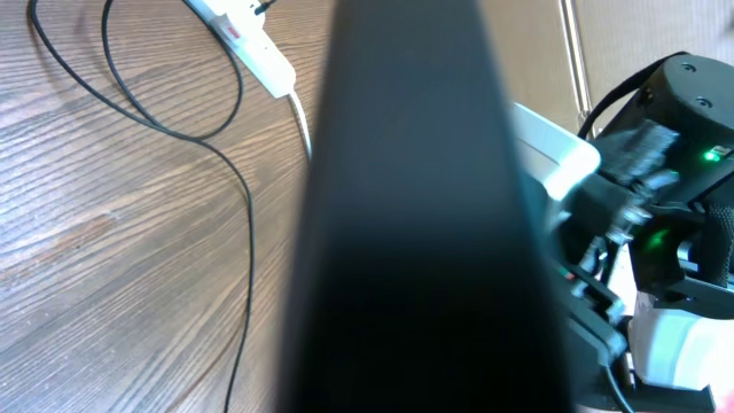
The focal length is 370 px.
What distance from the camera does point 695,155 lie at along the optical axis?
17.0 centimetres

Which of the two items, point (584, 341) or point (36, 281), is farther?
point (36, 281)

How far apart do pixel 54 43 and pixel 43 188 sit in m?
0.148

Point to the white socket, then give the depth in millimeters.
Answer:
(248, 41), 537 millimeters

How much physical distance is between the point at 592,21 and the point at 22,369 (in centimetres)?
100.7

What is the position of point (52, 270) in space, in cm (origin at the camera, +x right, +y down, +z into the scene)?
(-28.9, 5.8, 33.8)

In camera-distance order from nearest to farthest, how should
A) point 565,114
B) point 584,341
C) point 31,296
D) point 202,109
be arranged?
point 584,341 < point 31,296 < point 202,109 < point 565,114

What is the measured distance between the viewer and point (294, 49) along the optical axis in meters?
0.685

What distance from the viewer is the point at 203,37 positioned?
518 millimetres

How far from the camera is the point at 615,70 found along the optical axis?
2.539ft

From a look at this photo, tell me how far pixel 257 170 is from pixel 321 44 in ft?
1.138

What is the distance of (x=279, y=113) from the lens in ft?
2.056

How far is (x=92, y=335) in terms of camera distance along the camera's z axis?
357 mm

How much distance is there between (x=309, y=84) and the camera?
2.320 feet

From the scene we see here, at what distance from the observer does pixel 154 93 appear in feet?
1.459

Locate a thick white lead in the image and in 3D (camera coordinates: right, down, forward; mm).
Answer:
(301, 121), at (-120, -153, 665)

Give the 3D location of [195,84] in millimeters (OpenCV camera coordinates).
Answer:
(-231, -164, 496)

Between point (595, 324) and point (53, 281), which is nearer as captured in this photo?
point (595, 324)

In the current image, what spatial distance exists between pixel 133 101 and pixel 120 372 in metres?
0.292
